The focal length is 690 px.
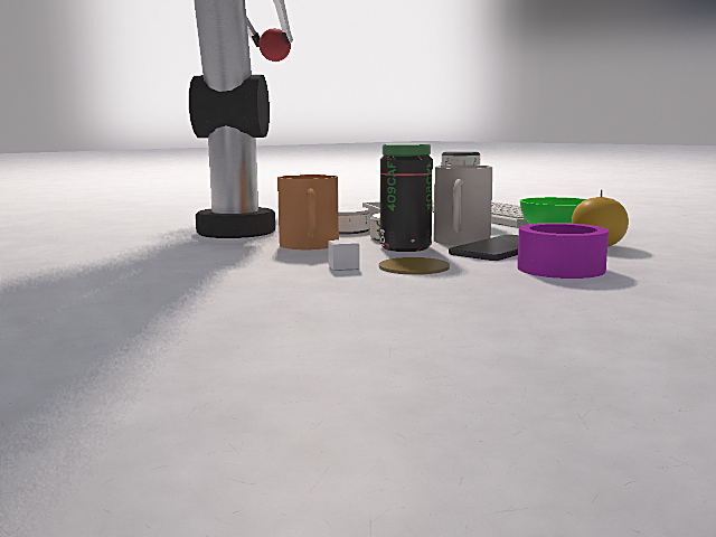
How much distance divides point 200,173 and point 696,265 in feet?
6.423

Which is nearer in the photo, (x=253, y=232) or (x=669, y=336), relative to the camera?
(x=669, y=336)

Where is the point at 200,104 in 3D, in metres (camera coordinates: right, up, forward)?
(-0.235, 0.245, 1.024)

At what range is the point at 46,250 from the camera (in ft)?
3.168

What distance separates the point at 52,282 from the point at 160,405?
0.409 meters

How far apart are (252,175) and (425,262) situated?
37.1 cm

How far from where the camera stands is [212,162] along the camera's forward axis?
1.064m

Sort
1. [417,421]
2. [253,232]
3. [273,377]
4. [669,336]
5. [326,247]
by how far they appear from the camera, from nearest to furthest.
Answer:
[417,421]
[273,377]
[669,336]
[326,247]
[253,232]

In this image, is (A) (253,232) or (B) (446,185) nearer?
(B) (446,185)

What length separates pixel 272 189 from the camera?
6.070 ft

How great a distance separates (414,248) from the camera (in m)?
0.923

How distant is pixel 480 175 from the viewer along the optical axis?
95.6 centimetres

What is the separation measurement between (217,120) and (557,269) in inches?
21.95

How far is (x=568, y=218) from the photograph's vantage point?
3.391 ft

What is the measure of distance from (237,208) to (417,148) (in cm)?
32.1

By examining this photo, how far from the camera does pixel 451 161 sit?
114.4cm

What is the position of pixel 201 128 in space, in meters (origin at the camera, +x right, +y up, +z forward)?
(-0.238, 0.214, 1.045)

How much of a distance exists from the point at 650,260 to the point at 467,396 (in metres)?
0.526

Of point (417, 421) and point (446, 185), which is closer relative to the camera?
point (417, 421)

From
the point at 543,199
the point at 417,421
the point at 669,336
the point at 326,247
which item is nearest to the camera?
the point at 417,421

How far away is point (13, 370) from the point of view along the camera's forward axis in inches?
19.14

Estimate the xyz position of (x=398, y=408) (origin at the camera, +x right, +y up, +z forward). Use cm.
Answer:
(2.5, -8.5, 41.5)

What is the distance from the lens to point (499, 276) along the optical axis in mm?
771
